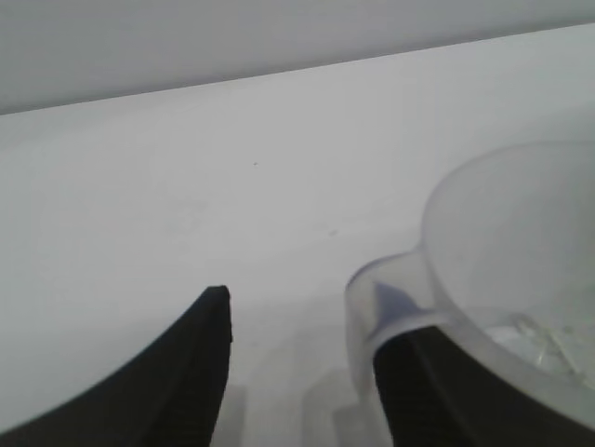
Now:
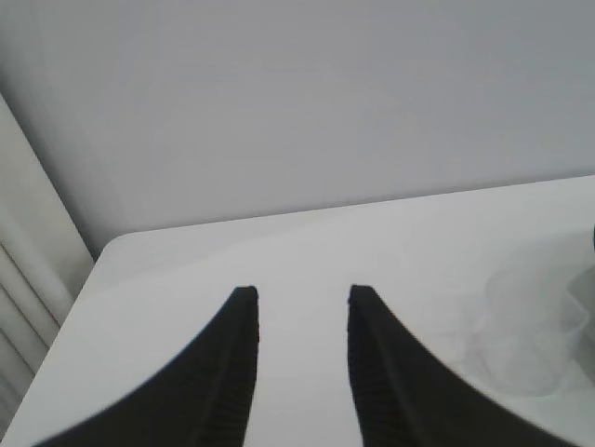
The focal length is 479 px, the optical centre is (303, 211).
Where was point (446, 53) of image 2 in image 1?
out of view
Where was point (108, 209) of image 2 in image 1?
out of view
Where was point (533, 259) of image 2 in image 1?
[533, 151]
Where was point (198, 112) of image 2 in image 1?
out of view
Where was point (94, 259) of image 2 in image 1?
out of view
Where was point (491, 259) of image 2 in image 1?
[452, 155]
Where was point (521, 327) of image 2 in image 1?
[511, 292]
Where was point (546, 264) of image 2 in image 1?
[559, 160]
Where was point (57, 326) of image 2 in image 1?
out of view
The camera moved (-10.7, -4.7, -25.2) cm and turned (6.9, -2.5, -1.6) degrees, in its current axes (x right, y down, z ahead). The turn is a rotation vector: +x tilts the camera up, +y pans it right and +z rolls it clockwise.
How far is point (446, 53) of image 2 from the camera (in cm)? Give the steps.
In image 1: out of view, so can't triangulate
Depth by eye: about 53.4 cm
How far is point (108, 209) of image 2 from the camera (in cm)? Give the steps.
In image 1: out of view, so can't triangulate
Depth by eye: about 62.4 cm
